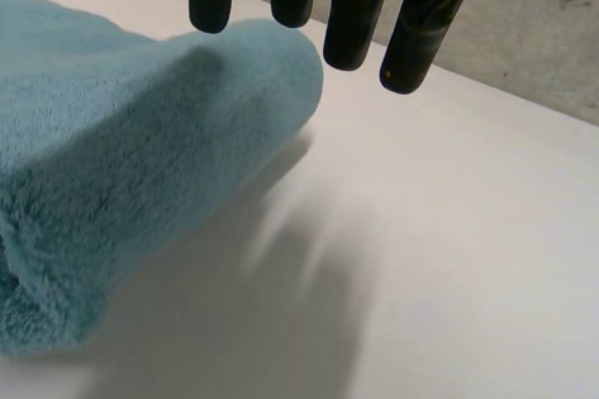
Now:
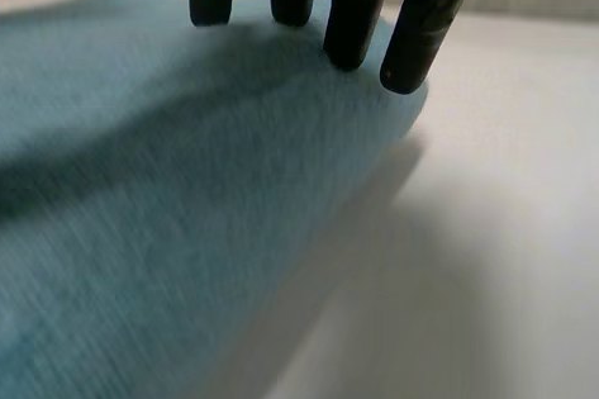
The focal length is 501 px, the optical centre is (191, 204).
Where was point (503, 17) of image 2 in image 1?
out of view
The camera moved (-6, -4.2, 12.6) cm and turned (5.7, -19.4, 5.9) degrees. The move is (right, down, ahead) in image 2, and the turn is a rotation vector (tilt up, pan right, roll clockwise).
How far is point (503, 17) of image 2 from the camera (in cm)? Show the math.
Same point in image 1: out of view, so can't triangulate
Estimated depth: about 52.6 cm
